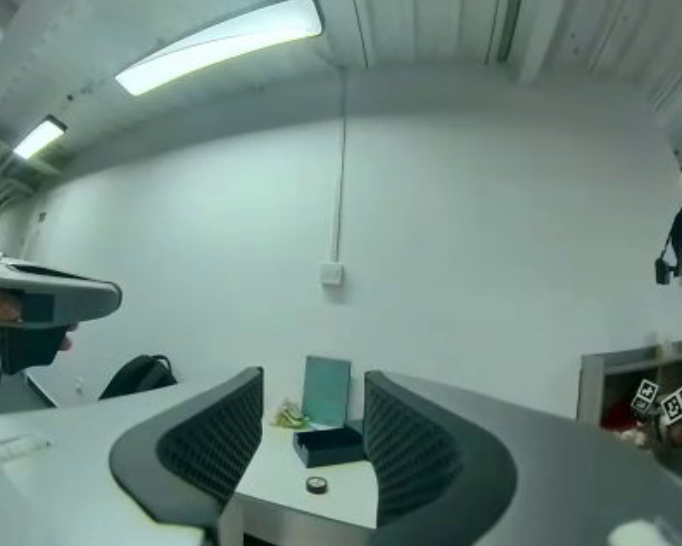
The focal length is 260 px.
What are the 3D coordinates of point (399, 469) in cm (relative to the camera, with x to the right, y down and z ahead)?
(2.4, 7.6, 9.0)

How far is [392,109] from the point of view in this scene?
45.14 inches

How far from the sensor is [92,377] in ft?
4.203

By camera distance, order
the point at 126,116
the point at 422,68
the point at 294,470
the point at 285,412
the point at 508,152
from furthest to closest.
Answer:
the point at 126,116, the point at 422,68, the point at 508,152, the point at 285,412, the point at 294,470

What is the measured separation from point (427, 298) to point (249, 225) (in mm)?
862

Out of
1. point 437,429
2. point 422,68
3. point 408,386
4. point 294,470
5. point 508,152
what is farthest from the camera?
point 422,68

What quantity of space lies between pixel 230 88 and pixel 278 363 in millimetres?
1730

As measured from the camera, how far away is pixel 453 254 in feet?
3.200

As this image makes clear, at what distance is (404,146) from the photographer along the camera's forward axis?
43.20 inches

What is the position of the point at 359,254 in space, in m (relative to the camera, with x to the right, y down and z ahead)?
(0.077, -0.073, 1.056)

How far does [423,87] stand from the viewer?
1.134 metres

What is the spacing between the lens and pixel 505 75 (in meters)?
1.047

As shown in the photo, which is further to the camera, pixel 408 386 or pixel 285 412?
pixel 285 412

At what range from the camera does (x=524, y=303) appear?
34.89 inches

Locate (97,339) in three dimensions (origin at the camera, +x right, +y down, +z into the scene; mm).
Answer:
(-1606, 494, 1324)

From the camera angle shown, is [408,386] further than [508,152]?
No

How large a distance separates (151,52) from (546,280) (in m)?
1.978

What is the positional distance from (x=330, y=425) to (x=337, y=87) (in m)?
1.636

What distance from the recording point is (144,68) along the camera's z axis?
33.14 inches

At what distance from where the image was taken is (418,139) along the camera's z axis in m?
1.088

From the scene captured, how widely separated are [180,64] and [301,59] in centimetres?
68.7

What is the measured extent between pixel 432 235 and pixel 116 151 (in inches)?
103.73

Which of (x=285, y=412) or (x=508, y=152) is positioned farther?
(x=508, y=152)
